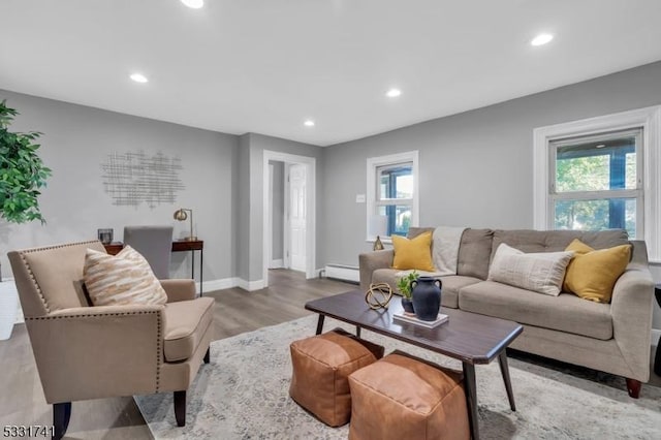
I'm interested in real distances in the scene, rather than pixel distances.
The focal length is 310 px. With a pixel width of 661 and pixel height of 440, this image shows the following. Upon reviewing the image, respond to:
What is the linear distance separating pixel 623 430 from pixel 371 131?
3.94 meters

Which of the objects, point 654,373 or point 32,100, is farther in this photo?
point 32,100

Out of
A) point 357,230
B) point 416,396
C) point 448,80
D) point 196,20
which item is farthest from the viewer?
point 357,230

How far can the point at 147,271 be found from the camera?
1.85 meters

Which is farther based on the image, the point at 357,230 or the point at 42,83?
the point at 357,230

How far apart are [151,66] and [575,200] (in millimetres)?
4083

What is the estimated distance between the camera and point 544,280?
2279mm

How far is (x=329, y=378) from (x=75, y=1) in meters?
2.57

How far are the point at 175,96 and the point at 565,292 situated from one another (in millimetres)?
3969

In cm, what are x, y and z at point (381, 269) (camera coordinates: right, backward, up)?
(56, -336, -54)

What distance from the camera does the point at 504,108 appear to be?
3359 mm

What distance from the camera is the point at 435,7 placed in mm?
1852

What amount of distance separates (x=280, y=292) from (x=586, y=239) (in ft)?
11.4

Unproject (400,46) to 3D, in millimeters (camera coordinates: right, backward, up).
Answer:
(521, -2281, 1293)

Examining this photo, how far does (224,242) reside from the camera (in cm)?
462

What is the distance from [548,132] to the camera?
10.0 feet

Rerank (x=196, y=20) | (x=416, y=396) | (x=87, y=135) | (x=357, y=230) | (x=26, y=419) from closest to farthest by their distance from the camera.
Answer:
(x=416, y=396) < (x=26, y=419) < (x=196, y=20) < (x=87, y=135) < (x=357, y=230)

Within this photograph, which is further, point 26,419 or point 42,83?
point 42,83

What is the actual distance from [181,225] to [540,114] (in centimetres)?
449

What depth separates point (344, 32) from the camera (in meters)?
2.11

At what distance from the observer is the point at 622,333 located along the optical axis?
181cm

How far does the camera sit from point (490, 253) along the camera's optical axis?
10.0 feet

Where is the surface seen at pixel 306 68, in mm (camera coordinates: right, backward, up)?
(-208, -2611, 1295)
